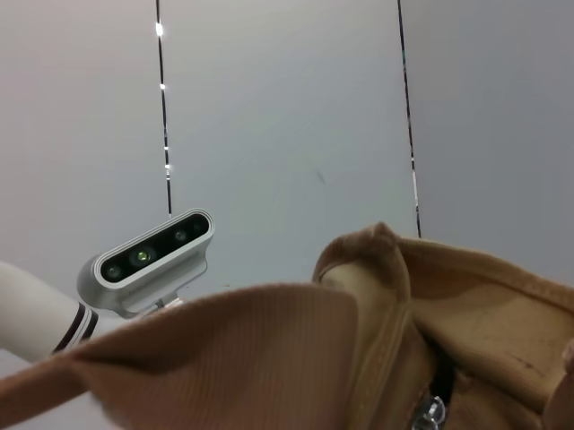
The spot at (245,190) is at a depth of 84.8 centimeters.
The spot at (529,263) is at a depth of 72.3 centimeters.
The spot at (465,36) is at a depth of 81.3 centimeters.
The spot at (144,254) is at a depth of 33.5 centimeters.
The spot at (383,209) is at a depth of 90.9 centimeters.
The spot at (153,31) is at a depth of 82.3 centimeters.
